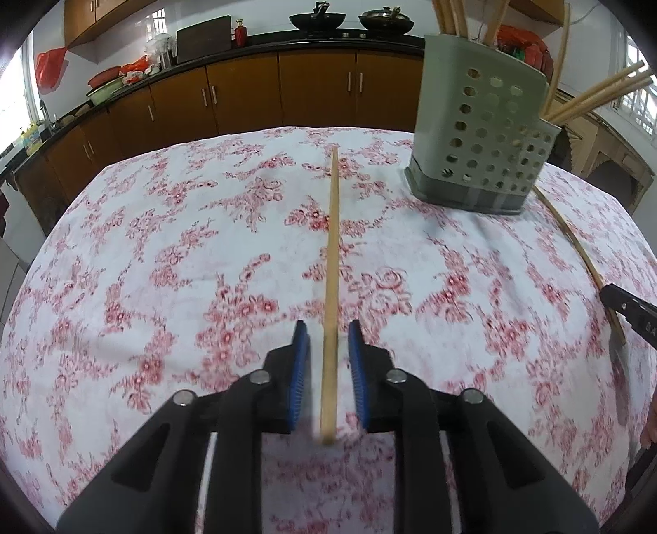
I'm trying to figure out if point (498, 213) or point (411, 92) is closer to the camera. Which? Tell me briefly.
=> Point (498, 213) is closest.
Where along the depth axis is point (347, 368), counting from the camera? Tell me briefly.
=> Somewhere near 11.9 cm.
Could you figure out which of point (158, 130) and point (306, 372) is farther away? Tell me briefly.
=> Point (158, 130).
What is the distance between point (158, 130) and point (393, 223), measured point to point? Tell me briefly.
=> I get 161.3 cm.
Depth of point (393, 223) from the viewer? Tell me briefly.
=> The depth is 18.7 cm.
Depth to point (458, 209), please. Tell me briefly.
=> About 20.2 cm from the camera.
